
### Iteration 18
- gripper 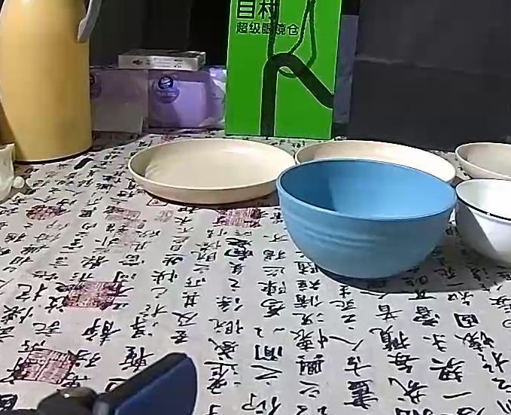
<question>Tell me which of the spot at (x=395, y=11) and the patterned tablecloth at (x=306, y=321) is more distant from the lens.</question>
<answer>The spot at (x=395, y=11).</answer>
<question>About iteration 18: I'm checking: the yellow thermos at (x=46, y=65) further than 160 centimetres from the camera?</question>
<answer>Nope.</answer>

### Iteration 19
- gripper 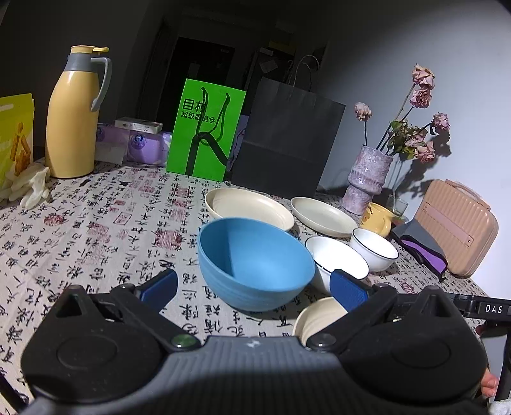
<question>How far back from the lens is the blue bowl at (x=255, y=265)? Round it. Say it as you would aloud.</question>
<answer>Thirty-six centimetres.</answer>
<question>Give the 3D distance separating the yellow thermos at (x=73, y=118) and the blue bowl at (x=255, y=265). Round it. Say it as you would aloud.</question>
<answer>Fifty centimetres.</answer>

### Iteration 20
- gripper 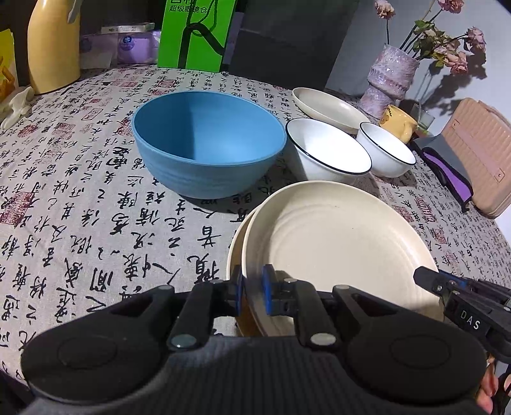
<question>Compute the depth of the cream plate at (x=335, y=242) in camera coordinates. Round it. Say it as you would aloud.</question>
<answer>Twenty-two centimetres.</answer>

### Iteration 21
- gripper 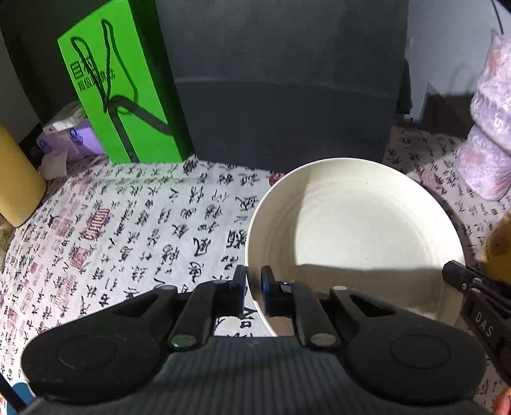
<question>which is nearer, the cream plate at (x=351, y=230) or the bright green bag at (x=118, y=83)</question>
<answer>The cream plate.</answer>
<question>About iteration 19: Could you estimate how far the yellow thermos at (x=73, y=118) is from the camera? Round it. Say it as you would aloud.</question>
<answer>Thirty-nine centimetres.</answer>

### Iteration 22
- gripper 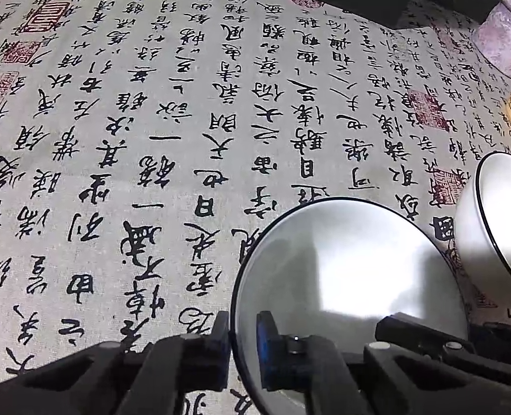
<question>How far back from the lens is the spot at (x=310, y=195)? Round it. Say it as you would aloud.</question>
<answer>Twenty-four centimetres.</answer>
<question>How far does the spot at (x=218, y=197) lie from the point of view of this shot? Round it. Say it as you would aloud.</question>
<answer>Twenty-three centimetres.</answer>
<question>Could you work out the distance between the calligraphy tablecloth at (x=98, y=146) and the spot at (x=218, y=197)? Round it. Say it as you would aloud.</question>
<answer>Nine centimetres.</answer>
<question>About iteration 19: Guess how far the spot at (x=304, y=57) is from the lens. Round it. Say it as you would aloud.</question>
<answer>Two hundred thirty-two centimetres.</answer>
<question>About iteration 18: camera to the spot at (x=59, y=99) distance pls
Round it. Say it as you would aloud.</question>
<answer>Seventy-four centimetres.</answer>

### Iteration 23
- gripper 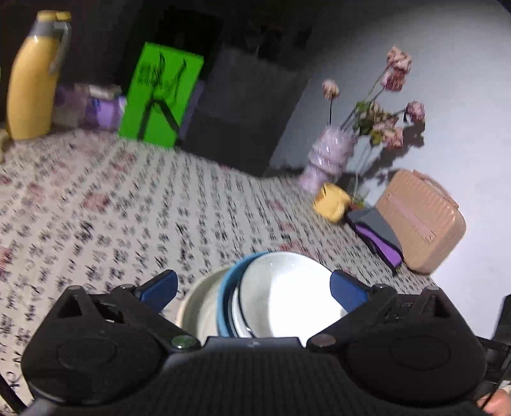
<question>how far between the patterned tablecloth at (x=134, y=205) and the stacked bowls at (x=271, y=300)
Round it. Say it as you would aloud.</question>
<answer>Twenty-nine centimetres.</answer>
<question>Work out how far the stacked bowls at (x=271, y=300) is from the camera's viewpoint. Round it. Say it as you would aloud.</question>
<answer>Twenty-two centimetres.</answer>
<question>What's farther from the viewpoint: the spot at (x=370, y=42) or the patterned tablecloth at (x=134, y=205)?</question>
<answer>The spot at (x=370, y=42).</answer>
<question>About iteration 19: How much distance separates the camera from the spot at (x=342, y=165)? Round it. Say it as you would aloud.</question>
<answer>One hundred fifty-seven centimetres.</answer>
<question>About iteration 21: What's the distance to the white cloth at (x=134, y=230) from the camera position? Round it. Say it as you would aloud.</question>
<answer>Twenty-nine centimetres.</answer>
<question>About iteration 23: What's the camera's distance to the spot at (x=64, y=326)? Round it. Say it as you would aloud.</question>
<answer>Five centimetres.</answer>
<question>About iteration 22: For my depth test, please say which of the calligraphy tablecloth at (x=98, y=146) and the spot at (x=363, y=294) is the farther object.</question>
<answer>The calligraphy tablecloth at (x=98, y=146).</answer>
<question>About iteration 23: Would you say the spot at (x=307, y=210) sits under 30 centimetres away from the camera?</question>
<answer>Nope.</answer>
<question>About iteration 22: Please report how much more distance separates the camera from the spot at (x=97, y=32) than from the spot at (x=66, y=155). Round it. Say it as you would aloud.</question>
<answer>Seven centimetres.</answer>
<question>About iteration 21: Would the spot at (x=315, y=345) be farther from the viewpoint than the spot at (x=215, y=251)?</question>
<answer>Nope.</answer>
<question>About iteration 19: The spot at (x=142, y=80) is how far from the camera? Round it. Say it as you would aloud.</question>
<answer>Two hundred eighty-nine centimetres.</answer>
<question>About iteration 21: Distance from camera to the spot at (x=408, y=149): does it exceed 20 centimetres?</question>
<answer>Yep.</answer>
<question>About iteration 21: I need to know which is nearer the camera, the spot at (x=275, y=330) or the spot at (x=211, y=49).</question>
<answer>The spot at (x=275, y=330).</answer>
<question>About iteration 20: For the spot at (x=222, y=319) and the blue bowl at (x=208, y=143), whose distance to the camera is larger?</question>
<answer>The blue bowl at (x=208, y=143).</answer>
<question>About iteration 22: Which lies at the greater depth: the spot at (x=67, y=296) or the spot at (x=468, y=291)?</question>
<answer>The spot at (x=468, y=291).</answer>
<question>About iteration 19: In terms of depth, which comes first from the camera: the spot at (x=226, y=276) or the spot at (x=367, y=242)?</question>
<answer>The spot at (x=226, y=276).</answer>
